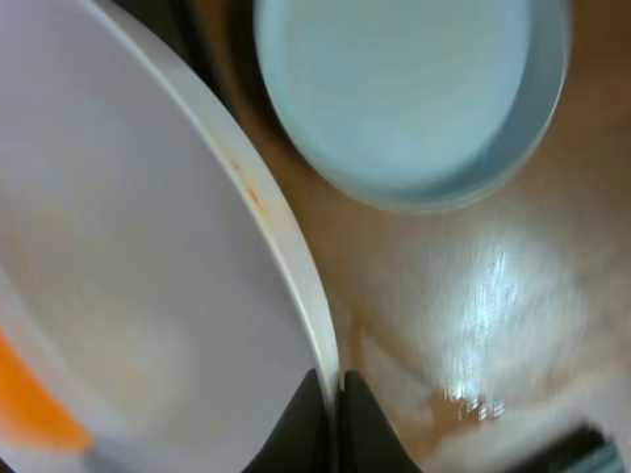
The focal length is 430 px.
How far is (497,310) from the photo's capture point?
295 millimetres

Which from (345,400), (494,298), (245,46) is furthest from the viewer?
(494,298)

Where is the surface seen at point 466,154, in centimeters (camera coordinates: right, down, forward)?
(9.9, -5.4, 27.5)

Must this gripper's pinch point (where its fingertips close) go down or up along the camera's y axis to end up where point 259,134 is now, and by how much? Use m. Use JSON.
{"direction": "up", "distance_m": 0.094}

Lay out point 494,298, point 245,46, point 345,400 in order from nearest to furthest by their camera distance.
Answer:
point 345,400, point 245,46, point 494,298

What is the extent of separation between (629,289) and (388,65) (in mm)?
248

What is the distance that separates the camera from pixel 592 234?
300 millimetres

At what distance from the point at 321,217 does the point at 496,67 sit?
0.150 m

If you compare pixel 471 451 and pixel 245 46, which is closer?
pixel 245 46

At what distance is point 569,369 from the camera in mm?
312

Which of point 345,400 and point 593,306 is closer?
point 345,400

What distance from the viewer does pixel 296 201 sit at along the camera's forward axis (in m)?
0.261

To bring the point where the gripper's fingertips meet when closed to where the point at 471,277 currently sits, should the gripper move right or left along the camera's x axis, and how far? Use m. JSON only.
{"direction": "right", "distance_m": 0.103}

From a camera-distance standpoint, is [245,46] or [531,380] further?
[531,380]

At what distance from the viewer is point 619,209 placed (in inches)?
11.85

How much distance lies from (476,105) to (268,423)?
0.768 ft

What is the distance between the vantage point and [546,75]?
266 mm

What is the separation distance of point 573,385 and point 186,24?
36.3 cm

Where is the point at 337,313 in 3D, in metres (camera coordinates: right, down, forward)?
(0.015, 0.049, 0.275)

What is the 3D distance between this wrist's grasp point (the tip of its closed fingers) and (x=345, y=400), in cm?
1.8

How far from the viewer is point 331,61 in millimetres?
254

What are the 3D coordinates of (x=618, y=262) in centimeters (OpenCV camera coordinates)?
(22.7, 1.9, 30.7)

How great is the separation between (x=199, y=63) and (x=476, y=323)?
0.800 feet

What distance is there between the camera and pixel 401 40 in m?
0.259

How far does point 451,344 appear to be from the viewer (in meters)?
0.292

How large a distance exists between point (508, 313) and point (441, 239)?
0.077m

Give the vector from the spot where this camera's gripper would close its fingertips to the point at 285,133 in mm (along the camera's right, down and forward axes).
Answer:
(-21, -96, 160)
